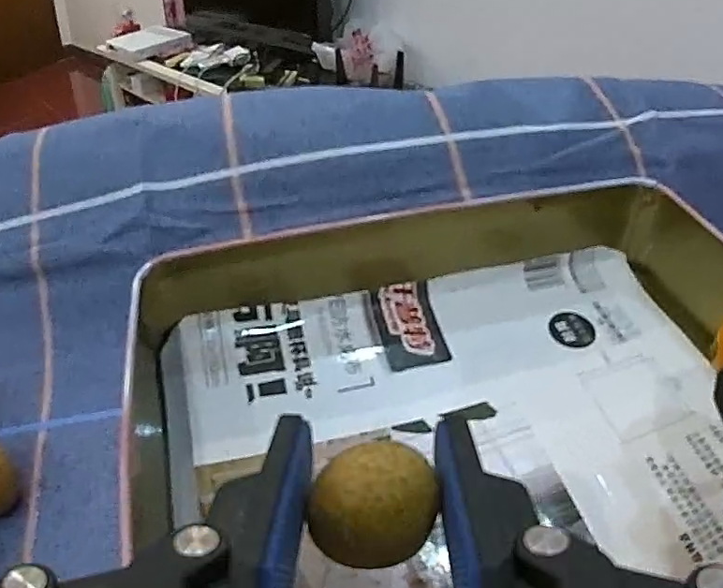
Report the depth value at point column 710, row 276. 190 millimeters.
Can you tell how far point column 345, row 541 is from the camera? 98 millimeters.
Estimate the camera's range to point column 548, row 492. 158 millimeters.
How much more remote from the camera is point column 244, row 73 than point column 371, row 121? 1190 millimeters.
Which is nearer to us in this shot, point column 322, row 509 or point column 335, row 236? Point column 322, row 509.
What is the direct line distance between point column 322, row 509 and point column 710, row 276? 172 millimeters.
